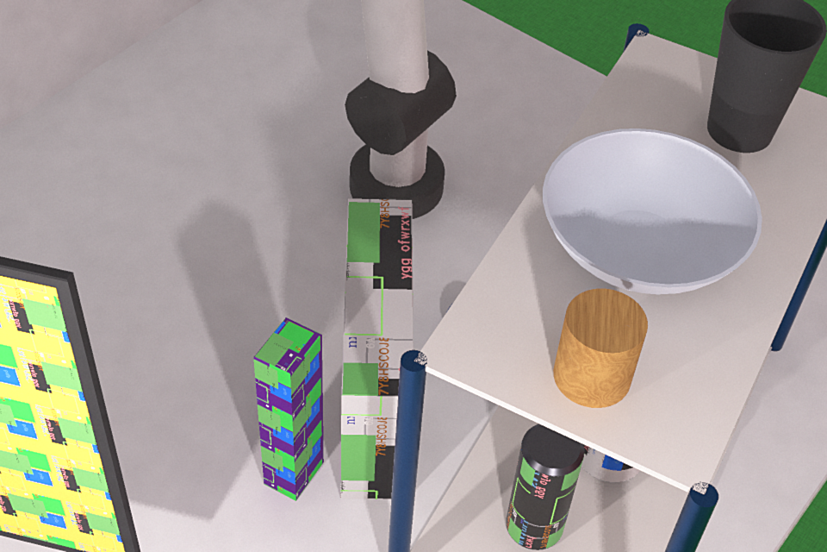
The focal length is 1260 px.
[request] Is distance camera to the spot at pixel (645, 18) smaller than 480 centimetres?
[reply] yes
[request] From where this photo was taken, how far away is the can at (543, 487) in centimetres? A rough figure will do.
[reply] around 105 centimetres
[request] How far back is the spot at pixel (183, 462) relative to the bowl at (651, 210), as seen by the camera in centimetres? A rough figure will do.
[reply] around 21 centimetres
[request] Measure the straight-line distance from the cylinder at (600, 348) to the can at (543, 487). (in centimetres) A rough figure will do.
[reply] around 27 centimetres
